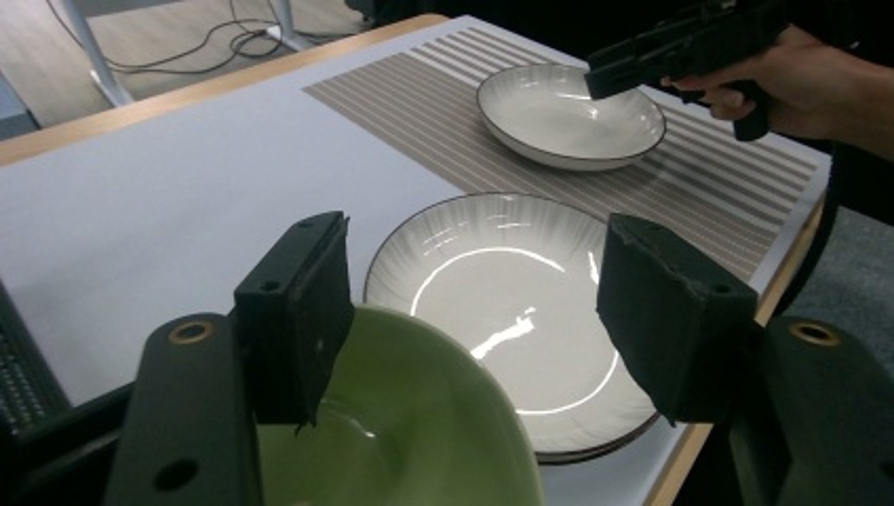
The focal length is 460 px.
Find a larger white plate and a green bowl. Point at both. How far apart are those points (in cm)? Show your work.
Larger white plate: at (486, 268), depth ≈ 31.1 cm
Green bowl: at (418, 439), depth ≈ 16.9 cm
Offset across the image ≈ 6.9 cm
Depth offset = 31.1 - 16.9 = 14.2 cm
Total distance = √(offset across the image² + depth offset²) = √(6.9² + 14.2²) = 15.8 cm
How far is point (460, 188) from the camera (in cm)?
38.9
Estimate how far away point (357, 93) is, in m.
0.493
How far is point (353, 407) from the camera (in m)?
0.174
